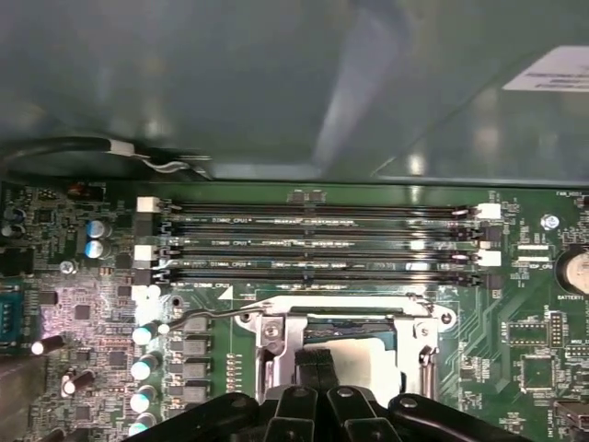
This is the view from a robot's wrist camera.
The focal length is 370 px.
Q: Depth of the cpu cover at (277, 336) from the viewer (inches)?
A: 6.4
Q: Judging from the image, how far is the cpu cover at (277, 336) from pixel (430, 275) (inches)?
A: 3.0
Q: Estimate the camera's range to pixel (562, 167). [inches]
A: 5.6
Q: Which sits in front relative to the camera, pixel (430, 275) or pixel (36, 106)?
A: pixel (36, 106)
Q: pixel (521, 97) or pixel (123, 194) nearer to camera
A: pixel (521, 97)
